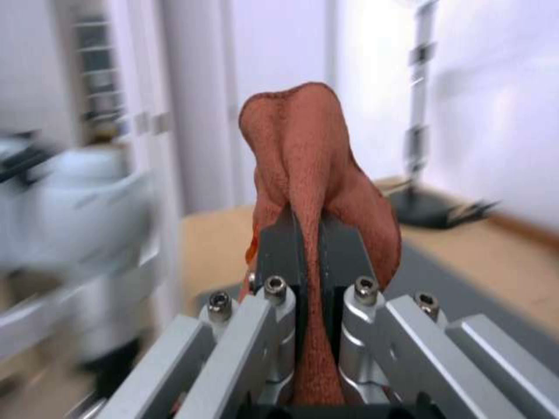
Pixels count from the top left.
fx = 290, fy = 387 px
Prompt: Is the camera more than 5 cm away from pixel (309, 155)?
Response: Yes

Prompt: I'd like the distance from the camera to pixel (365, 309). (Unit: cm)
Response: Roughly 8.3 cm.

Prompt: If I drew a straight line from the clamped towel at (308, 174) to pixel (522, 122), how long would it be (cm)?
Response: 82.2 cm

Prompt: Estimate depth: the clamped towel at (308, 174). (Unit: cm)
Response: 12.7 cm from the camera.

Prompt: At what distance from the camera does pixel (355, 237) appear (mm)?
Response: Looks like 109 mm.

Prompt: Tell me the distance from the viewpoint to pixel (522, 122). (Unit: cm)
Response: Roughly 69.0 cm.

